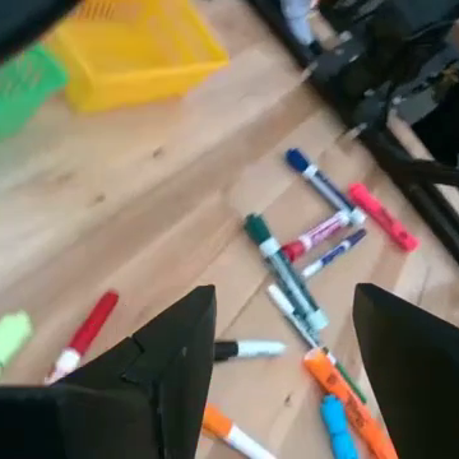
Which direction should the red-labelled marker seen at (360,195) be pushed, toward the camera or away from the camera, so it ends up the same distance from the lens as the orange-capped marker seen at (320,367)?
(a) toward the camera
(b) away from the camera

a

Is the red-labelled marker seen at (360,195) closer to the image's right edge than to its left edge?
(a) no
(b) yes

b

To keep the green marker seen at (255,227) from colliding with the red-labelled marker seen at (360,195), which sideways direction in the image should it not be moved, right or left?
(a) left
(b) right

b

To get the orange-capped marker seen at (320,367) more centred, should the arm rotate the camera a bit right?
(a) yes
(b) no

a

